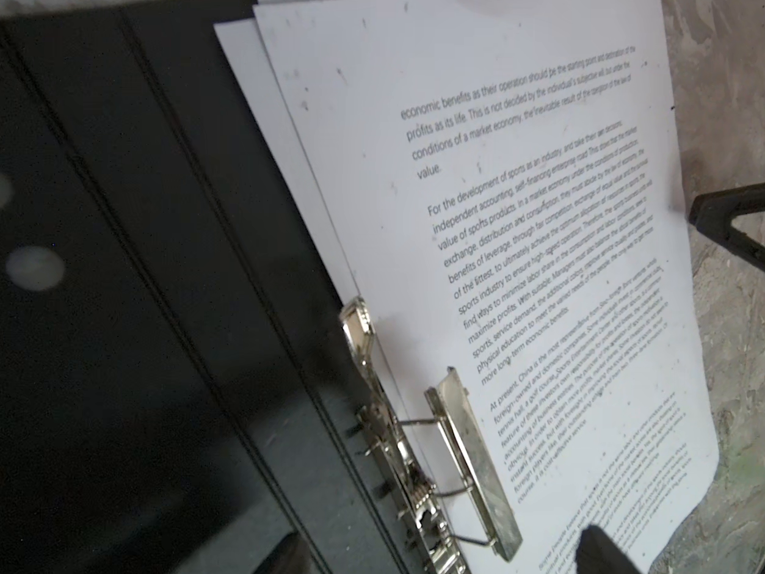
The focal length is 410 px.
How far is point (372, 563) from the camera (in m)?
0.132
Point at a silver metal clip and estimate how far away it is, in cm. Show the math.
Pixel: (415, 493)
Opposite edges: (382, 473), (481, 434)
Apparent size = sqrt((481 - 382)**2 + (473 - 434)**2) = 106 px
Physical size ~ 3.4 cm
Distance from the camera = focal length * physical size / apparent size = 410 * 3.4 / 106 = 13.2 cm
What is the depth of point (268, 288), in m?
0.105
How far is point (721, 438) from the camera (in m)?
0.333
